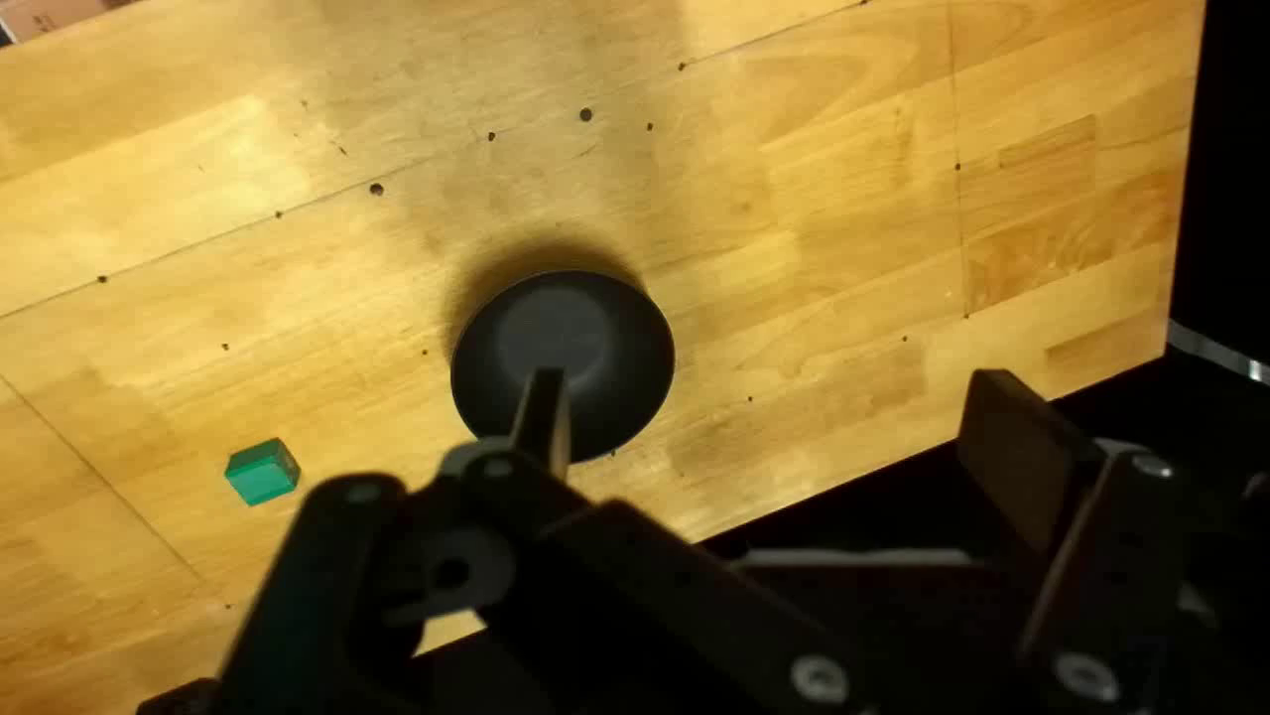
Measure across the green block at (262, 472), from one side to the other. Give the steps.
Physical size ≈ 4.5 cm
Edge pixels: (252, 447), (273, 498)
Size in pixels = √((273 − 252)² + (498 − 447)²) = 55 px
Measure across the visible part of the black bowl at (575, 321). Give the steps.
Physical size ≈ 17.2 cm
Edge pixels: (461, 334), (667, 388)
Size in pixels = √((667 − 461)² + (388 − 334)²) = 213 px
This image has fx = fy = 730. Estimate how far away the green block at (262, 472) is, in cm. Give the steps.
Depth = focal length × physical size / size in pixels = 730 × 4.5 / 55 = 59.7 cm
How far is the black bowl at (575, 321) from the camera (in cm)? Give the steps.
Depth = focal length × physical size / size in pixels = 730 × 17.2 / 213 = 58.9 cm
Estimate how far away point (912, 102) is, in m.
0.583
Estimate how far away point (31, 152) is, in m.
0.472
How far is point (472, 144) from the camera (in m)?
0.527
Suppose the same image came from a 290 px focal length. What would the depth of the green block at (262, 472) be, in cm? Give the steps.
Depth = focal length × physical size / size in pixels = 290 × 4.5 / 55 = 23.7 cm
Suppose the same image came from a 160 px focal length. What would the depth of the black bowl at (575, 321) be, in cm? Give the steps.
Depth = focal length × physical size / size in pixels = 160 × 17.2 / 213 = 12.9 cm
